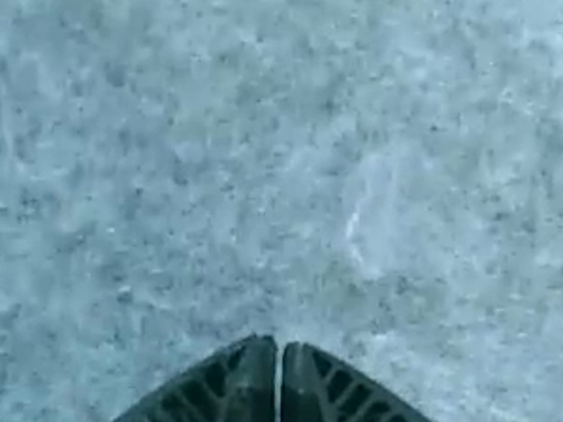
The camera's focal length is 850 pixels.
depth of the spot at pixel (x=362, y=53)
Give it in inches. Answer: Roughly 5.8 inches.
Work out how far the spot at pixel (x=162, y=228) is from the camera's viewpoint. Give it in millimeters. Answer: Roughly 144 millimeters.
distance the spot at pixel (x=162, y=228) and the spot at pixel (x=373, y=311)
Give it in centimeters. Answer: Roughly 3.8 centimeters.
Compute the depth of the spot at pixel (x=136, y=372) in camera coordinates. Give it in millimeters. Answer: Roughly 140 millimeters.
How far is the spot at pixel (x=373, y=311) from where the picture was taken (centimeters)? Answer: Roughly 14.2 centimeters.
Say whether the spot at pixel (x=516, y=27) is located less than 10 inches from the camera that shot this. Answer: Yep.
